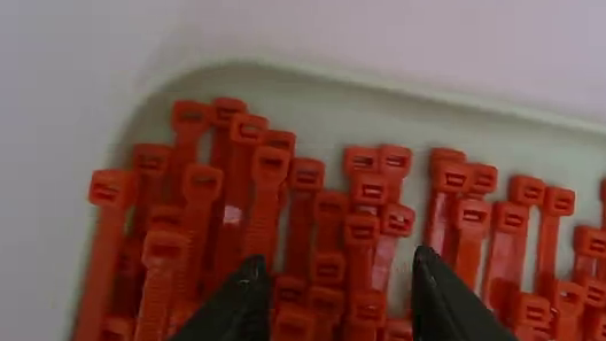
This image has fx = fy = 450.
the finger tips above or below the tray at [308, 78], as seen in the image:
Below.
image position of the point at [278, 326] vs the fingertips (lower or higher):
Lower.
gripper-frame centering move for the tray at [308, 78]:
Left by 1.0 cm, up by 2.5 cm.
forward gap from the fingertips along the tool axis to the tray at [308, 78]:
4.9 cm.
